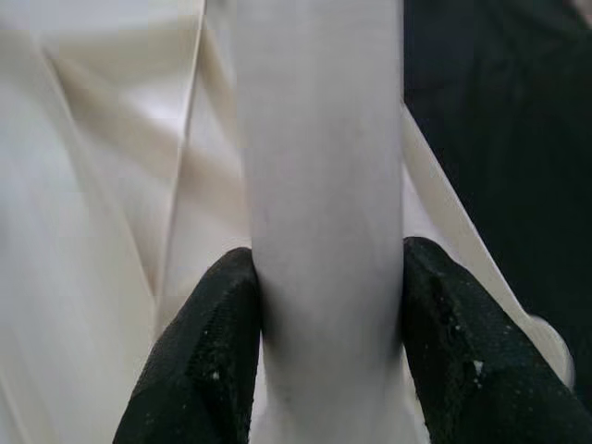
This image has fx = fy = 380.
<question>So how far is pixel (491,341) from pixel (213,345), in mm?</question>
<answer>approx. 46 millimetres</answer>
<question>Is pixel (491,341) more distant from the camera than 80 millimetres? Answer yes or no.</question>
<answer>no</answer>
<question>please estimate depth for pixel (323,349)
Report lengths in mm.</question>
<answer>approx. 80 millimetres</answer>
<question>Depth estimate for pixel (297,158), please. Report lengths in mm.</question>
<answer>approx. 73 millimetres</answer>
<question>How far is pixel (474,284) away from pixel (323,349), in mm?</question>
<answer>approx. 34 millimetres</answer>
